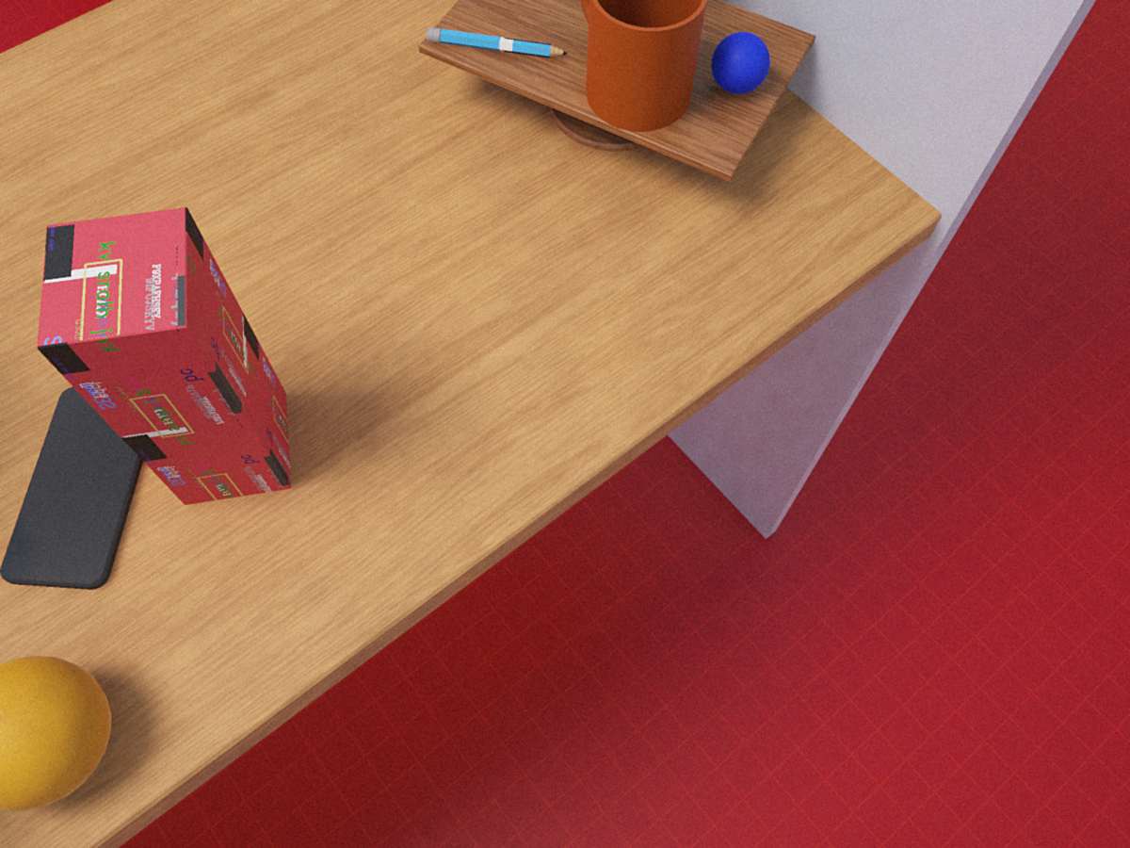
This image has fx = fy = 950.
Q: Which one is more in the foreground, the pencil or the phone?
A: phone
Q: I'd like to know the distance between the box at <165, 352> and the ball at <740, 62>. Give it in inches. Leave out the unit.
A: 17.6
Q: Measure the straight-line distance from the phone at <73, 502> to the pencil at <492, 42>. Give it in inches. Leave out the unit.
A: 17.6
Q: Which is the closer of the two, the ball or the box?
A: box
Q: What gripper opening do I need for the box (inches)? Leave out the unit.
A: 4.0
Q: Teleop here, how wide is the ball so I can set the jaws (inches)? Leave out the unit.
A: 1.6
